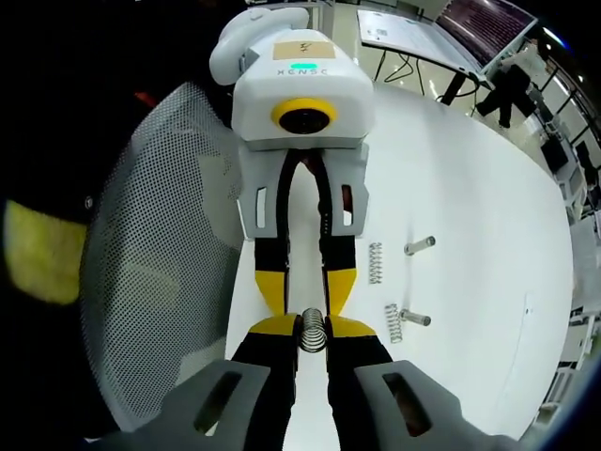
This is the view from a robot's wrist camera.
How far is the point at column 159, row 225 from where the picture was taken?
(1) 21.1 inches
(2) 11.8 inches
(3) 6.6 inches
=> 3
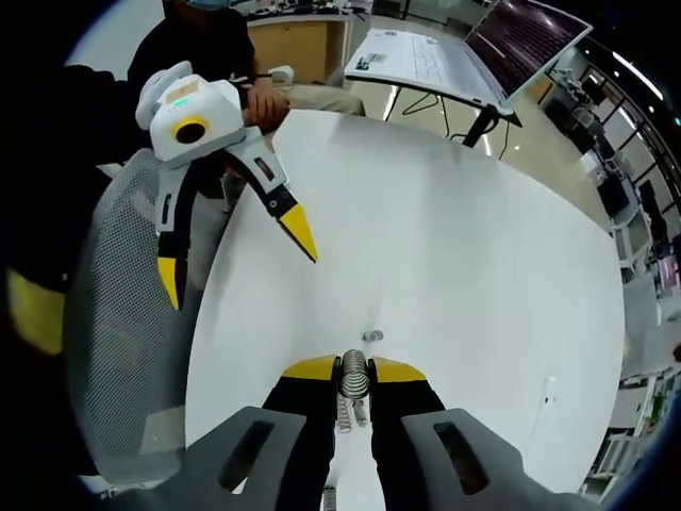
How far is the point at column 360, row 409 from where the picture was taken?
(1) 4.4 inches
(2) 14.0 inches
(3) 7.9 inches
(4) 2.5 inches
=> 3
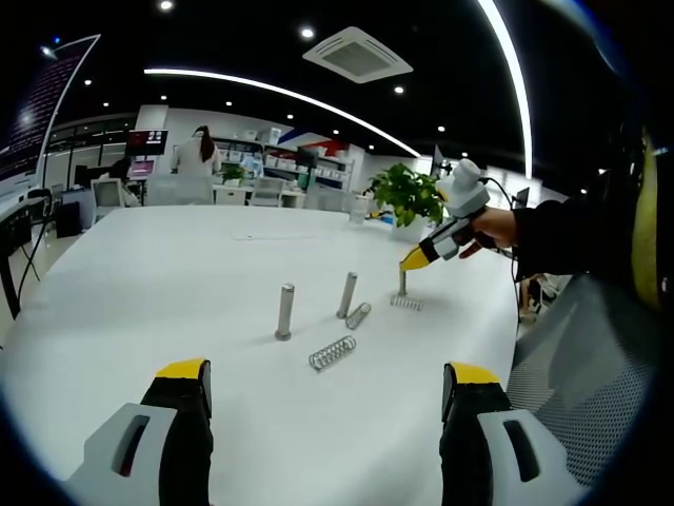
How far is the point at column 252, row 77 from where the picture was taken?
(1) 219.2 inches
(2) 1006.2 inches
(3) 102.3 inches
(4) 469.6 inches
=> 3
